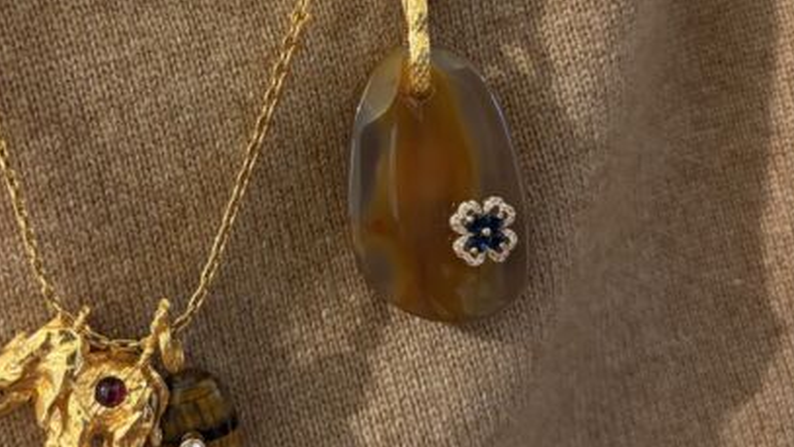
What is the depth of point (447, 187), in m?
0.205
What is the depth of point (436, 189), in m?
0.205
